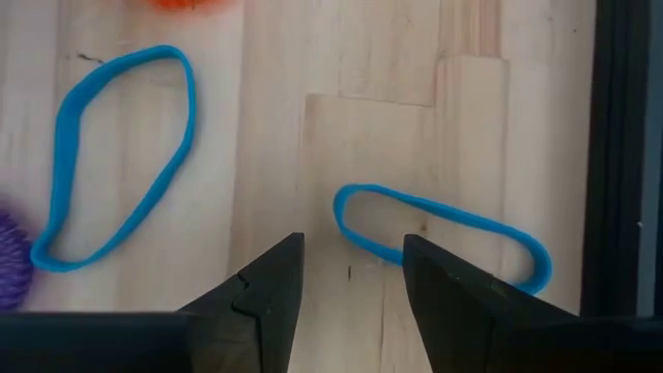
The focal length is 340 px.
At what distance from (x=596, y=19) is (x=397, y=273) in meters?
0.124

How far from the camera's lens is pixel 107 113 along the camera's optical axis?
0.106 meters

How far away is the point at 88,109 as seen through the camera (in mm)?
105

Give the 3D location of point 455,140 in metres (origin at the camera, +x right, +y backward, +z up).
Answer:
(0.046, -0.121, 0.017)

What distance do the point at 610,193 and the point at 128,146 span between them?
16.6 cm

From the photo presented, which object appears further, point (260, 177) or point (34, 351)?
point (260, 177)

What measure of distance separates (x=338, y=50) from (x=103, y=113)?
7.9 centimetres

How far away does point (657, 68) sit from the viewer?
0.113 m

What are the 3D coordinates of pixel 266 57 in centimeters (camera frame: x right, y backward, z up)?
(-2.1, -11.3, 4.4)

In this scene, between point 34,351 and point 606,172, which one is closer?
point 34,351

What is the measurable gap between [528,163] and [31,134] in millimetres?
168

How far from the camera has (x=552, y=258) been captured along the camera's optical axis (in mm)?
125

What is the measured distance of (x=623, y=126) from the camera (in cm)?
11.8

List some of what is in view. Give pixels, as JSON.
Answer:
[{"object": "blue loop band", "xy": [440, 233]}]

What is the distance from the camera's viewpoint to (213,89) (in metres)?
0.110

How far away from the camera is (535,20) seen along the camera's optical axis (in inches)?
4.95

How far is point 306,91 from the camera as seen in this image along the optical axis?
0.375ft
